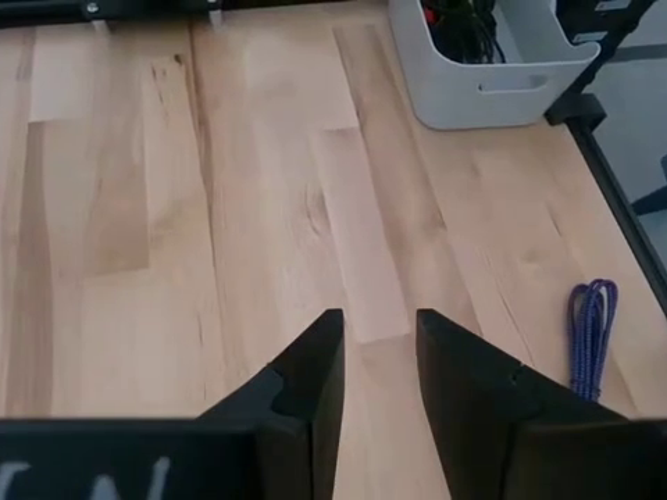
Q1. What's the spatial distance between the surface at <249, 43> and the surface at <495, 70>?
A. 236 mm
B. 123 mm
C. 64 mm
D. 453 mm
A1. A

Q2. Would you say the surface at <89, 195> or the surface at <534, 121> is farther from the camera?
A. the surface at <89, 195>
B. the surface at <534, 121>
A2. B

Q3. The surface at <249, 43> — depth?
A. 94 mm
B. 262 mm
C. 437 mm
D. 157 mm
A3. C

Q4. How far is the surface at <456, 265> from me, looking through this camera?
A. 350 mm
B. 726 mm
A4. A

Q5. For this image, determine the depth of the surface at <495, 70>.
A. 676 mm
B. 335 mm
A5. B

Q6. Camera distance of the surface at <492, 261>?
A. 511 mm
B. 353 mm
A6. B

